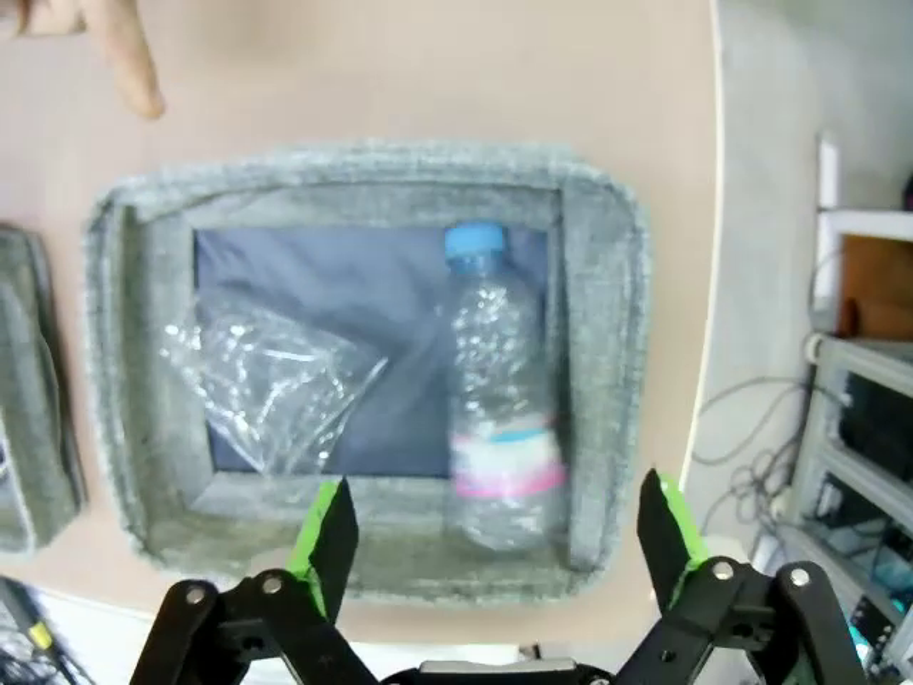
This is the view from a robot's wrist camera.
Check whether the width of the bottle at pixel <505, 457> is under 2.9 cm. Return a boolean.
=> false
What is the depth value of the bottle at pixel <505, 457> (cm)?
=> 29.9 cm
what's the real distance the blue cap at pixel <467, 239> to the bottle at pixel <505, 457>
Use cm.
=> 12.6 cm
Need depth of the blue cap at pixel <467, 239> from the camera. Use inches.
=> 11.1 in
